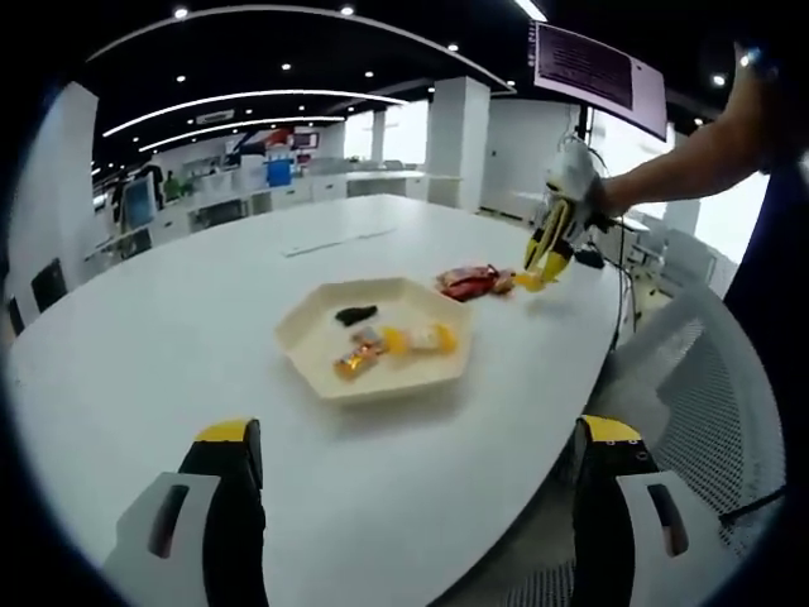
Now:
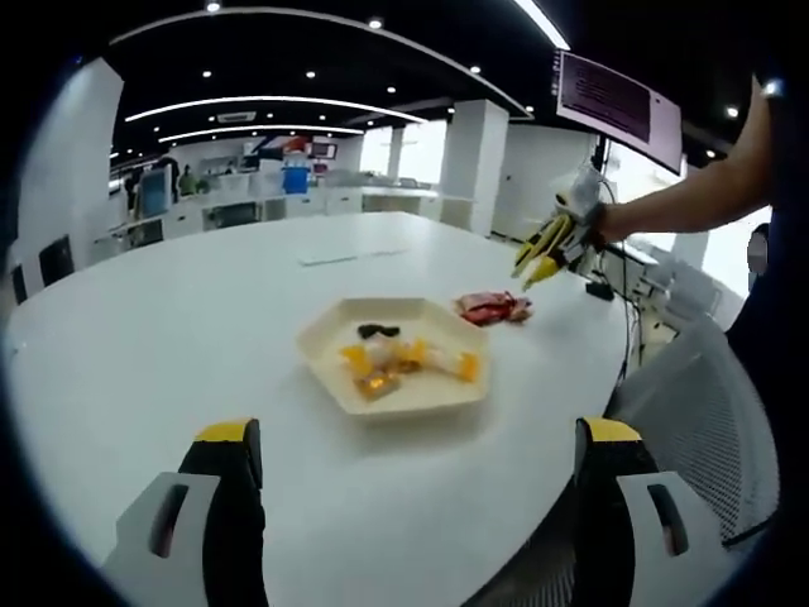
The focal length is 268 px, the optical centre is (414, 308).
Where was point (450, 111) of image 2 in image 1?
[431, 91]
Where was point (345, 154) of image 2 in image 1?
[328, 142]
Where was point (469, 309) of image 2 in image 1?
[451, 284]
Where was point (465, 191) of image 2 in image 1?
[451, 169]
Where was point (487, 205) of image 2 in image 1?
[474, 182]
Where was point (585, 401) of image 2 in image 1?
[574, 374]
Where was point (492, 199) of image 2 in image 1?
[479, 175]
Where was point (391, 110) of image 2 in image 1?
[371, 94]
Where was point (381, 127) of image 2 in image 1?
[362, 112]
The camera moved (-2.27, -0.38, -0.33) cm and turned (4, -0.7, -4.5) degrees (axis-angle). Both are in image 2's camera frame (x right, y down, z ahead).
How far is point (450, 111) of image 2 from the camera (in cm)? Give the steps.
Match in image 1: (431, 91)
Lens distortion: too large to triangulate
Depth by eye ~ 443.7 cm
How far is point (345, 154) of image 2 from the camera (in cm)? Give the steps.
Match in image 1: (328, 142)
Lens distortion: too large to triangulate
Depth by eye ~ 584.7 cm
